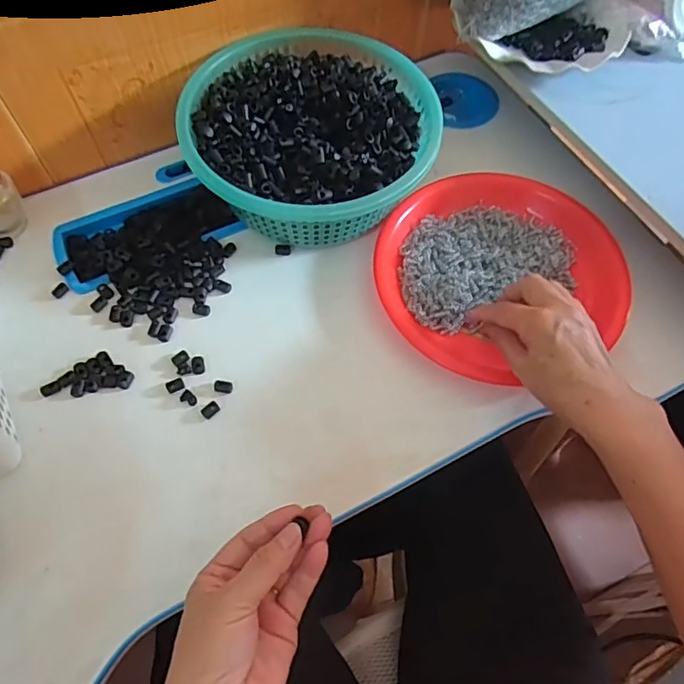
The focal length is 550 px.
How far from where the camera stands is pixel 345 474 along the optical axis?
1.416ft

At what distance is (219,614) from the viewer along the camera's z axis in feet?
1.003

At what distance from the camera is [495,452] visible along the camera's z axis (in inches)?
23.07

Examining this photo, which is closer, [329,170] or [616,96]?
[329,170]

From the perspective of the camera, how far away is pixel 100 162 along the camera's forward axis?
0.605m

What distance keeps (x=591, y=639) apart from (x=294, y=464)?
338mm

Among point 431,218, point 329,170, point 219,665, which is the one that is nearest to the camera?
point 219,665

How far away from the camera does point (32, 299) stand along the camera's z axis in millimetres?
522

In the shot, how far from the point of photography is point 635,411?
0.373 metres

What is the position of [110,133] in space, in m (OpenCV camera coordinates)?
(-0.249, -0.223, 0.585)

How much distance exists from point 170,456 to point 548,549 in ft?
1.277

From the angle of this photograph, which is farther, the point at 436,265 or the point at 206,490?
the point at 436,265

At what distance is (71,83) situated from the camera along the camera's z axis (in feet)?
1.742

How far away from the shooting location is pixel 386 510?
556 millimetres

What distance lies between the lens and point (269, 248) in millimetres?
544

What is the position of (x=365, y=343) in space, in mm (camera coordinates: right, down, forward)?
(21, 1, 494)

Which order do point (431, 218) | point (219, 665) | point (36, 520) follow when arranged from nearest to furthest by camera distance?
point (219, 665) → point (36, 520) → point (431, 218)

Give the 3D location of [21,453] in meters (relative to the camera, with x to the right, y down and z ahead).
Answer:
(-0.261, 0.091, 0.444)

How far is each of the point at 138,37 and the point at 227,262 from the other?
0.233 meters

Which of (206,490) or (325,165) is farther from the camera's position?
(325,165)

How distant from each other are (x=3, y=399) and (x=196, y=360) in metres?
0.159

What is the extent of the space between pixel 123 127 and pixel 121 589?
0.458m

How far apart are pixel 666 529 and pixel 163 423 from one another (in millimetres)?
378
